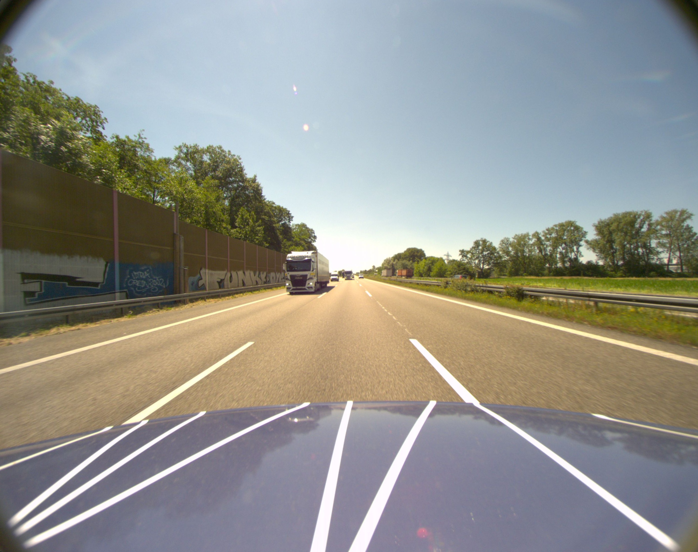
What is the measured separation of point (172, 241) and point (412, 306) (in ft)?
50.5

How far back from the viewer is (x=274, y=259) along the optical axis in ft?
135

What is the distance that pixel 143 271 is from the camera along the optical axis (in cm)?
1350

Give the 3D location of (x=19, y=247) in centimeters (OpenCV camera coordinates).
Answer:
(-1146, -110, 848)

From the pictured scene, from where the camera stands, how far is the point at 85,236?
10.6 meters

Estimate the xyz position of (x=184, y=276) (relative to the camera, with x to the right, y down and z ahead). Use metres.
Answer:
(-10.77, -0.14, 15.93)

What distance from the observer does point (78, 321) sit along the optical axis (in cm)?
1015

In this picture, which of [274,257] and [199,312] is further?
[274,257]

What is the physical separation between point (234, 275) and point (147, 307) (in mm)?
13673

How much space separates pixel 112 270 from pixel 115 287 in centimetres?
82

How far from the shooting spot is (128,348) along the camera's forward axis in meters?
6.23

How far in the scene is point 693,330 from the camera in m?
6.01

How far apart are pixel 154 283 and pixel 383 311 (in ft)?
44.0

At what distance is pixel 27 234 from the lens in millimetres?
8700

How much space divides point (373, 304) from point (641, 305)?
9569 mm

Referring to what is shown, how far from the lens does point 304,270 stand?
21.6 metres

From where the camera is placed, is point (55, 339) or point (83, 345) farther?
point (55, 339)

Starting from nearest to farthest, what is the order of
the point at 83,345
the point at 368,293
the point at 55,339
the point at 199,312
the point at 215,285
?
the point at 83,345
the point at 55,339
the point at 199,312
the point at 368,293
the point at 215,285

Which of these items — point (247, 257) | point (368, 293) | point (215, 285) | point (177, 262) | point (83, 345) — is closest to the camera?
point (83, 345)

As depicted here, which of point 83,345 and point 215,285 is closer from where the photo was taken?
point 83,345

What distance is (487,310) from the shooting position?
33.4ft

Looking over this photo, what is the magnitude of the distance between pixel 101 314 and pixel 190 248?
955 cm

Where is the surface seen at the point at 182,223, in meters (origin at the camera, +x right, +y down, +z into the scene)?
(-12.89, -4.22, 18.85)
